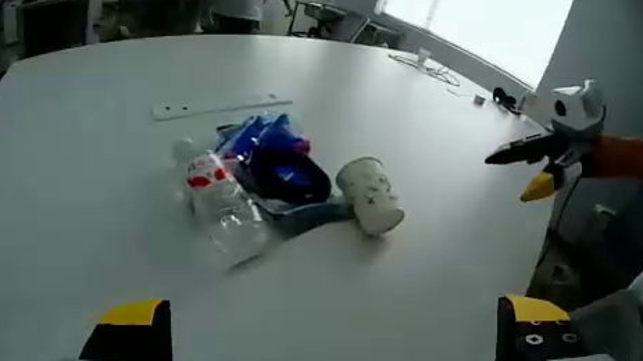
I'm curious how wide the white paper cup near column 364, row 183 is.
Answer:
52 millimeters
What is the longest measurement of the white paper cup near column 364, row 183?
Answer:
95 millimeters
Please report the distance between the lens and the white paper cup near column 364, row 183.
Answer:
350 millimeters
